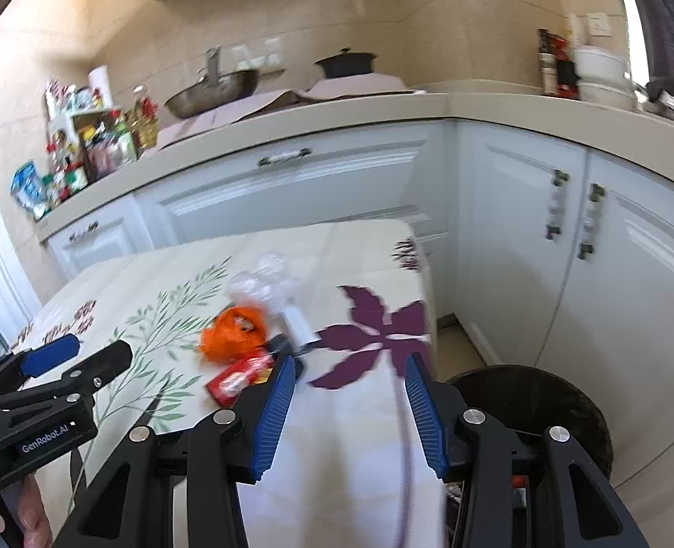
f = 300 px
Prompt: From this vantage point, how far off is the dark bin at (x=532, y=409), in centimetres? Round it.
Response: 33

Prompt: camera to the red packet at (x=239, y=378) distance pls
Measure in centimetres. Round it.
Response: 18

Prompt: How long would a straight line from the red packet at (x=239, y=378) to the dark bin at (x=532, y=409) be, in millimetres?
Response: 407

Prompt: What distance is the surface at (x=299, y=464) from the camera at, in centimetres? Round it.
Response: 14

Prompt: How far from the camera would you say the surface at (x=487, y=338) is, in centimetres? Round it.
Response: 72

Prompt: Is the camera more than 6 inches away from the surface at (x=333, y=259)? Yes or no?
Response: Yes.

